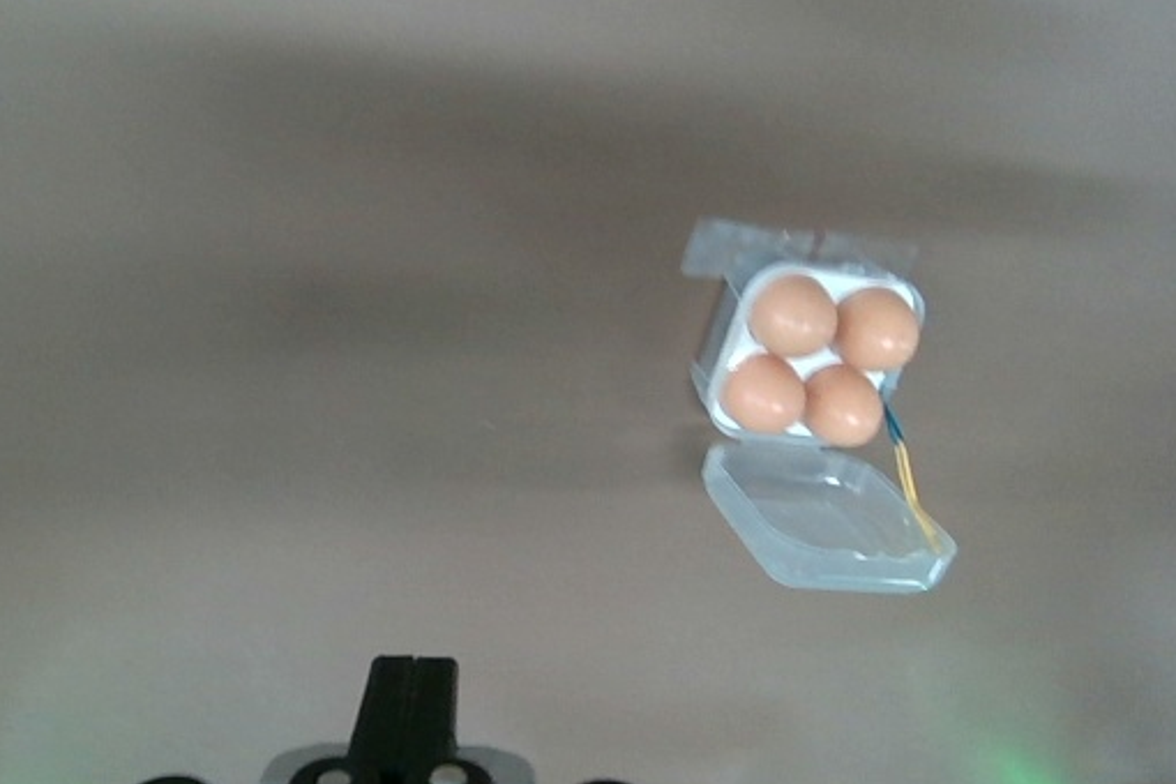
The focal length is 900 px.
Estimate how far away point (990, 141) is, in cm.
45.9
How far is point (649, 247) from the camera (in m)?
0.460
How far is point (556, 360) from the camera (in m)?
0.484
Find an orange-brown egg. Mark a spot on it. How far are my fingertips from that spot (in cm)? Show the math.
Where the fingertips would meet: pixel (412, 710), depth ≈ 16.4 cm
Orange-brown egg: pixel (842, 402), depth ≈ 46.5 cm
Ahead = object depth - fingertip depth = 46.5 - 16.4 = 30.1 cm
Right of the fingertips ≈ 20.6 cm
Down from the fingertips ≈ -4.6 cm
Straight-line distance = √(ahead² + right² + down²) = √(30.1² + 20.6² + (-4.6)²) = 36.8 cm
